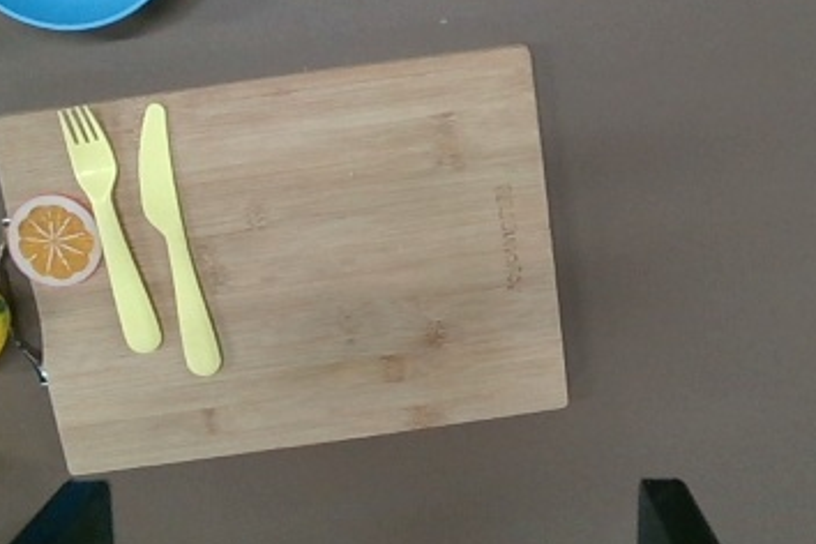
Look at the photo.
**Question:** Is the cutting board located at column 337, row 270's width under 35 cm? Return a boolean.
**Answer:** true

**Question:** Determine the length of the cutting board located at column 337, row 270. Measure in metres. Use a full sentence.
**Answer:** Physically, the cutting board located at column 337, row 270 is about 0.337 m in length.

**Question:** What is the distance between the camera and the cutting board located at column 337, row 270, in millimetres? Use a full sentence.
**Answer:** The depth of the cutting board located at column 337, row 270 is 560 mm.

